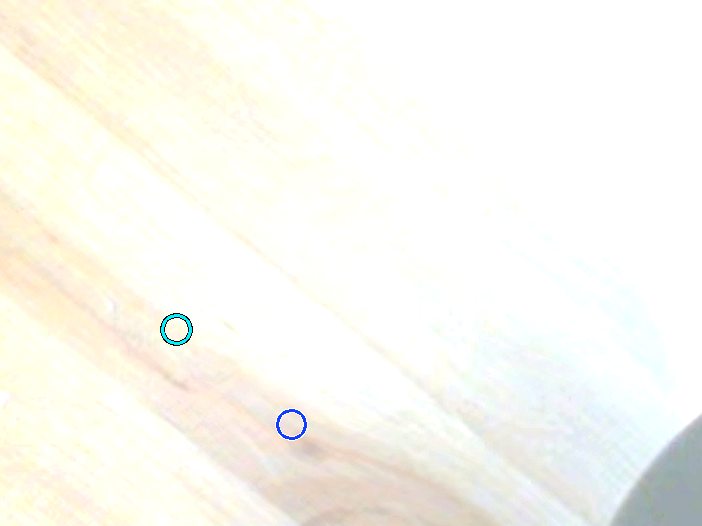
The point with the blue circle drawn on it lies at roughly 9.3 inches from the camera.
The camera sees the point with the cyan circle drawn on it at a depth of 9.4 inches.
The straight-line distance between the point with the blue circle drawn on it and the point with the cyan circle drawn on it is 1.6 inches.
